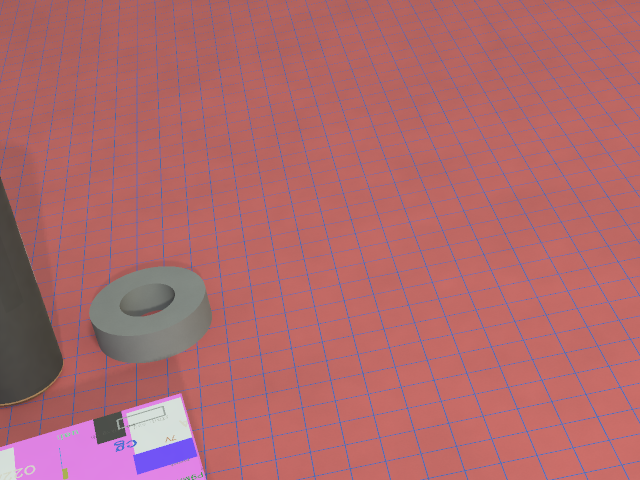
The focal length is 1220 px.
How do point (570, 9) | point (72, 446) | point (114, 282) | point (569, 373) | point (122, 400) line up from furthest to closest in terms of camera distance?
point (570, 9) > point (114, 282) > point (122, 400) > point (569, 373) > point (72, 446)

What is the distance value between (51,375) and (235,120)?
0.310 metres

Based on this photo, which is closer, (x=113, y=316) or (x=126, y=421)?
(x=126, y=421)

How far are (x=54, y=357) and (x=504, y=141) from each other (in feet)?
1.104

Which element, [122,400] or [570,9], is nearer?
[122,400]

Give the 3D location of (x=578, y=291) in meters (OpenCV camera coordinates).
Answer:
(0.141, 0.028, 0.665)

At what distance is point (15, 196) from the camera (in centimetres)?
86.5

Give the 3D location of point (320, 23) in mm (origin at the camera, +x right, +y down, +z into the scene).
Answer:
(0, -186, 1046)

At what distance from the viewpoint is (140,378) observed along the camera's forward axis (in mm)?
662

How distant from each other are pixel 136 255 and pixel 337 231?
12.9 centimetres

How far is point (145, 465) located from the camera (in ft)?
1.682

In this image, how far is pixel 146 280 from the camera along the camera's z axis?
0.708 m

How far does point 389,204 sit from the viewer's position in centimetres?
77.4

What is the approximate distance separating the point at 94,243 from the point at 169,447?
0.974 feet

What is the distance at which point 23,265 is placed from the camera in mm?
633

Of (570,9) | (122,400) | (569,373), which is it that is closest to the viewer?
(569,373)

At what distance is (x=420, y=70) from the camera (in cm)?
93.4

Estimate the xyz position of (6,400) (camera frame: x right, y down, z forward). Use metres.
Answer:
(-0.168, 0.086, 0.652)

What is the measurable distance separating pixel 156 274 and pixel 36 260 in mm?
114

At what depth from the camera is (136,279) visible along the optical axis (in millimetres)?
711

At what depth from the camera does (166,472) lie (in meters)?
0.507

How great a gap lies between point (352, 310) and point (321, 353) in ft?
0.131
